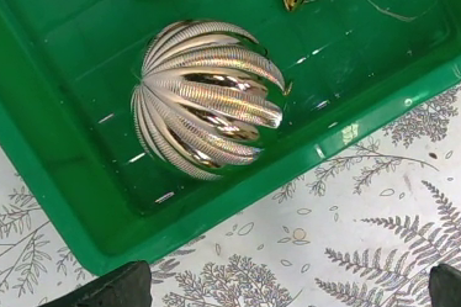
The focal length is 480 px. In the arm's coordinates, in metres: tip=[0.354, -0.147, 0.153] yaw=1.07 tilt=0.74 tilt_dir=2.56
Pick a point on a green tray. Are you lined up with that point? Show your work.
Green tray: pixel (41, 41)
Spot straight below the gripper: (272, 211)
Offset right in the picture ≈ -0.129 m
Offset up in the picture ≈ 0.094 m
Picture right, in the arm's axes = (cos(yaw), sin(yaw)) = (cos(1.07), sin(1.07)) = (0.480, 0.877)
Picture up, in the arm's axes = (-sin(yaw), cos(yaw)) = (-0.877, 0.480)
Move = offset right × picture right + offset up × picture up = -0.129 × (0.480, 0.877) + 0.094 × (-0.877, 0.480) = (-0.144, -0.068) m
New position = tip + move = (0.354, -0.147) + (-0.144, -0.068) = (0.210, -0.215) m
Distance to move = √((-0.144)² + (-0.068)²) = 0.159 m
Lined up (within 0.02 m)? 0.159 ≥ 0.02, so no
